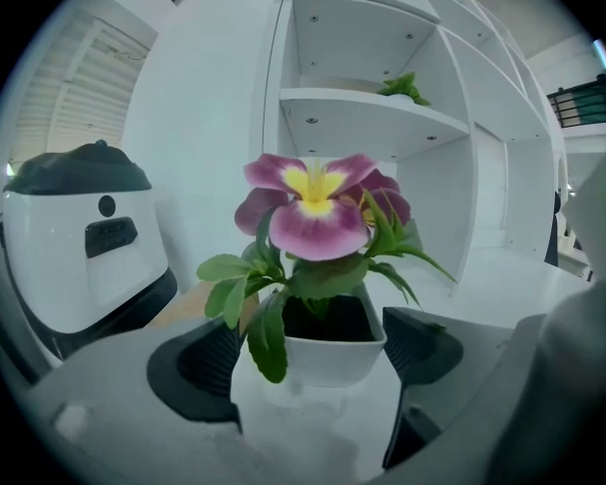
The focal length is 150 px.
How far away from the viewer does the surface at (397, 133) sit? Answer in mm. 173
Please determine how far apart the surface at (397, 133) and the surface at (330, 288) are. Answer in mm. 251
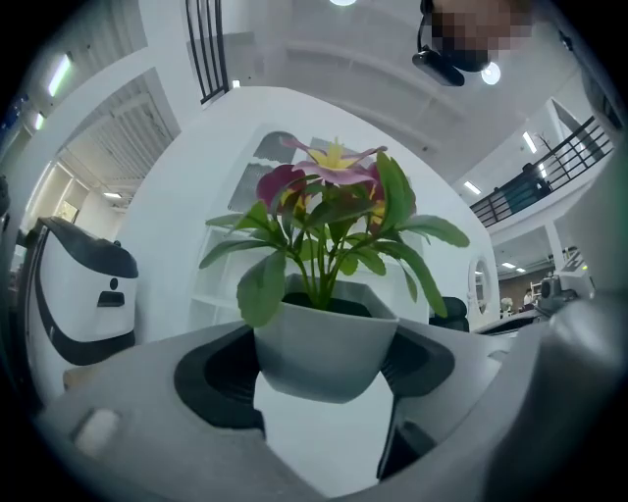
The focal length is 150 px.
How far away from the viewer does the surface at (345, 352) sit? Answer in mm. 58
Please determine how far apart the surface at (286, 135) and the surface at (193, 324) are. Answer in mm. 903
